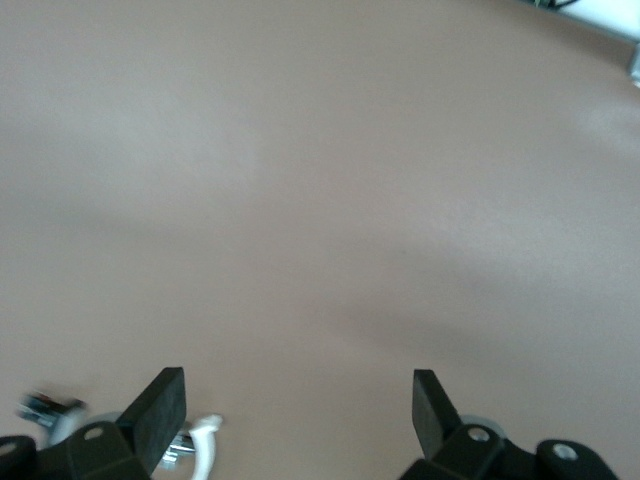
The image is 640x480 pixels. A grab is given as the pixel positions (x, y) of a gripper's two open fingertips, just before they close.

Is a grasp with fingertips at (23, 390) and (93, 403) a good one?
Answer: No

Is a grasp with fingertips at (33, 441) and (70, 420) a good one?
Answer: No

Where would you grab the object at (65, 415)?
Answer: [[17, 407], [87, 413]]

